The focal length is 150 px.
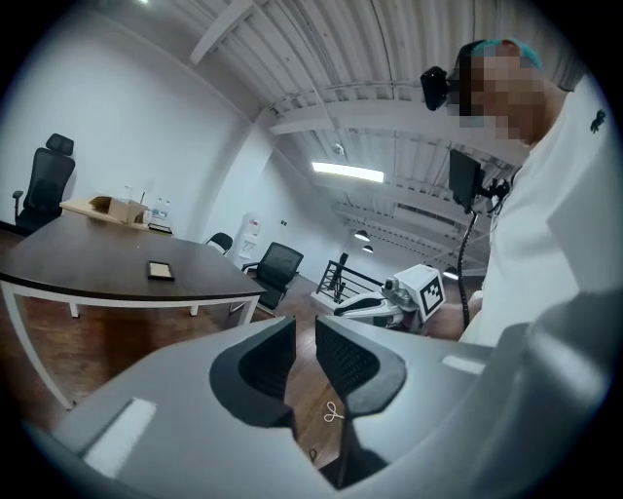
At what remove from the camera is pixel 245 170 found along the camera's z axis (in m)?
1.828

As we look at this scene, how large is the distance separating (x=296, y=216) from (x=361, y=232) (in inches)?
72.72

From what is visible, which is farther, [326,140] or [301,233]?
[301,233]

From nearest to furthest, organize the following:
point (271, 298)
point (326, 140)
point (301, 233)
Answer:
point (271, 298) < point (326, 140) < point (301, 233)

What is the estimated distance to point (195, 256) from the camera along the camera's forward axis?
2.372 feet

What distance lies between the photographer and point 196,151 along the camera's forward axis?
1.335m

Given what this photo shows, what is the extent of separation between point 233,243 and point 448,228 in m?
4.245

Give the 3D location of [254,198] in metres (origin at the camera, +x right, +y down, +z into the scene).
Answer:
(-0.991, -0.847, 2.363)

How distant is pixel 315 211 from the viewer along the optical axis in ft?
13.002

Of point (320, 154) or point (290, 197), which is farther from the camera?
point (290, 197)

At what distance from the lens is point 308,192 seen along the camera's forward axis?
134.62 inches

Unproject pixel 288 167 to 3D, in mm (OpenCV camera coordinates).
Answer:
(-464, -1581, 2662)

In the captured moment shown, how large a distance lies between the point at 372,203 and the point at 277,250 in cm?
300.5

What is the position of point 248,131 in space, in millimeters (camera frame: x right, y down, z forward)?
(-895, -1642, 1658)

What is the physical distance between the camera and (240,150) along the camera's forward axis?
64.89 inches

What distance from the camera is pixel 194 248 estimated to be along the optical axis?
84.3 centimetres

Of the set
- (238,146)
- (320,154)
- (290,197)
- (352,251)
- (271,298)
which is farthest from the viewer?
(352,251)

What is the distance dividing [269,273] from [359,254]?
143.67 inches

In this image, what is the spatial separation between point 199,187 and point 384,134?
2506 mm

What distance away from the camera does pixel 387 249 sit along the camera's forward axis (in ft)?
13.863

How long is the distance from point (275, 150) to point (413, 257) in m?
4.524

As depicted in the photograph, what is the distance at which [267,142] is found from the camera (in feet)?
6.198

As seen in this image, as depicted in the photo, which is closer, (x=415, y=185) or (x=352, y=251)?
(x=415, y=185)
